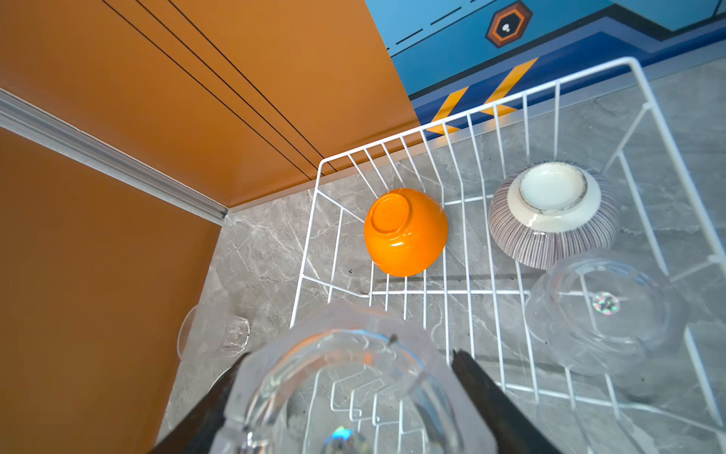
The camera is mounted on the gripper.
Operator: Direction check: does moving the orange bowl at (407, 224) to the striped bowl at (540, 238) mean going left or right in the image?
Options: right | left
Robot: right
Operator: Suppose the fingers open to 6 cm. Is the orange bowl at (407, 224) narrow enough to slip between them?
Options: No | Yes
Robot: No
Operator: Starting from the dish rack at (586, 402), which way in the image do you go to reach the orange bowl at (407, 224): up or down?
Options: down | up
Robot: up
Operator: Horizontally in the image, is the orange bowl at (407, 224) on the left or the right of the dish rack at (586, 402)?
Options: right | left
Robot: left
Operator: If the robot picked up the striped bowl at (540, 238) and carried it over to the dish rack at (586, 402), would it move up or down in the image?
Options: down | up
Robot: down
